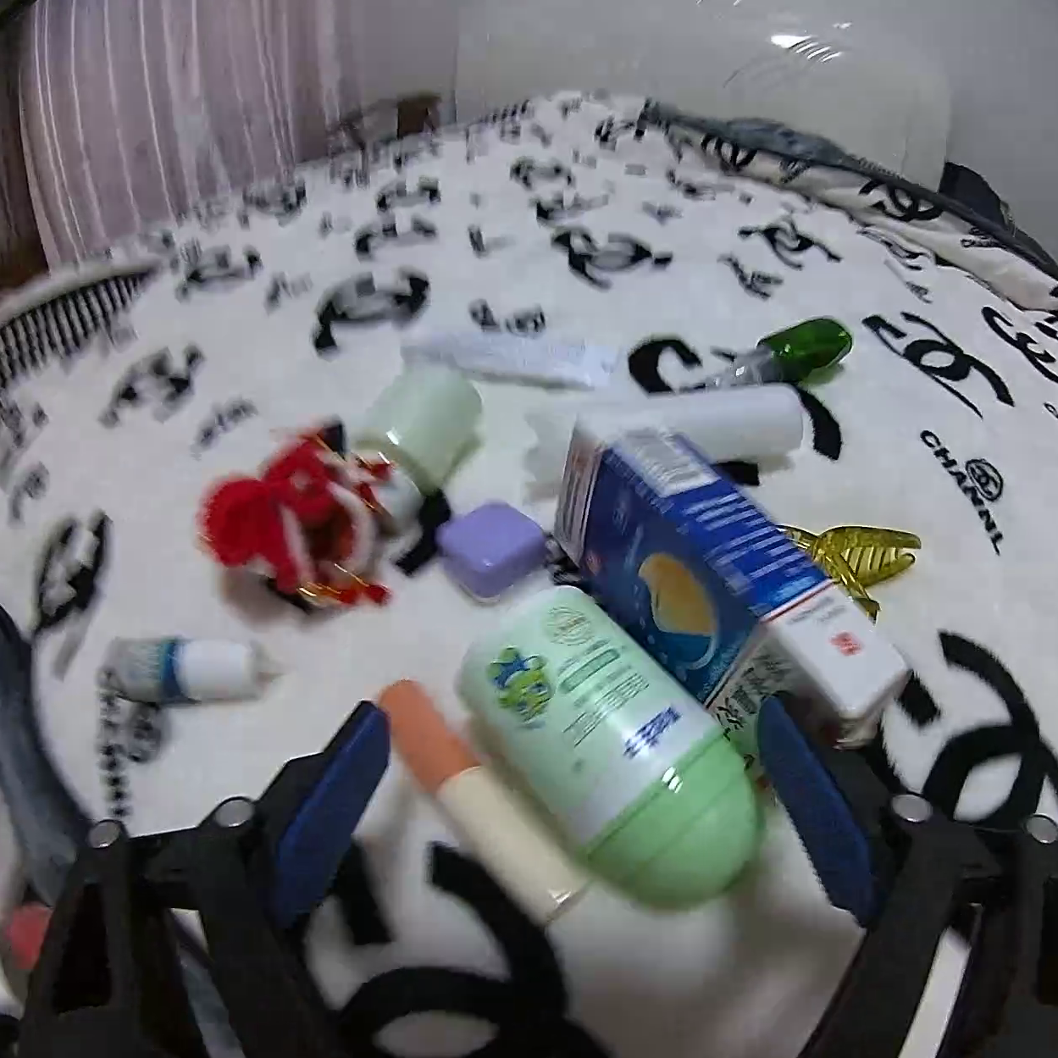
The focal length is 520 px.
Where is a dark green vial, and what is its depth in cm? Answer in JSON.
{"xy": [805, 345], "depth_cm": 23.3}
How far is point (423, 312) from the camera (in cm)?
30.9
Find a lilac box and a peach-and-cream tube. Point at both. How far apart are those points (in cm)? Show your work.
Lilac box: pixel (492, 552), depth ≈ 17.3 cm
Peach-and-cream tube: pixel (475, 794), depth ≈ 13.2 cm
Difference in the image plane ≈ 6.7 cm
Depth difference = 17.3 − 13.2 = 4.1 cm
Total distance = √(difference in the image plane² + depth difference²) = √(6.7² + 4.1²) = 7.9 cm
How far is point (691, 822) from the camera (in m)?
0.103
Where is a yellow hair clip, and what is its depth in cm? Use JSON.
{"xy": [856, 556], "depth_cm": 16.6}
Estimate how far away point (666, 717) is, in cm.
11.4
